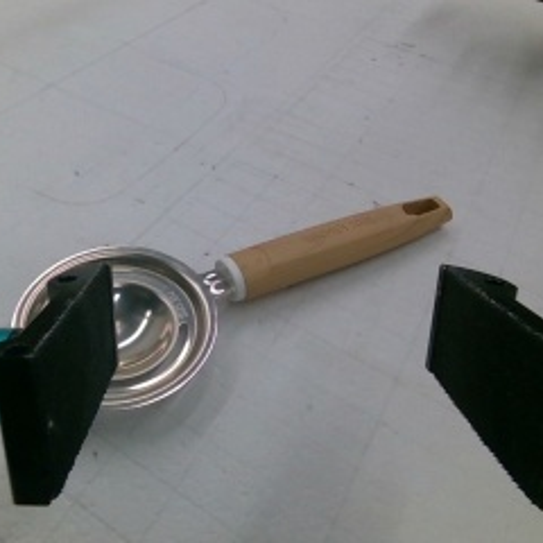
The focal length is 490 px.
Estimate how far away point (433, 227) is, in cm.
23.6
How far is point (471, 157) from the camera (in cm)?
28.9
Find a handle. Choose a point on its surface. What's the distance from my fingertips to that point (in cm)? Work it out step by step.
Where the fingertips would meet: at (268, 304), depth ~ 11.4 cm
Handle: at (315, 252), depth ~ 20.5 cm
Ahead = object depth - fingertip depth = 20.5 - 11.4 = 9.1 cm
Right of the fingertips ~ 2.7 cm
Down from the fingertips ~ -1.6 cm
Distance = sqrt(ahead**2 + right**2 + down**2) = sqrt(9.1**2 + 2.7**2 + (-1.6)**2) = 9.6 cm
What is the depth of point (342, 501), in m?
0.16
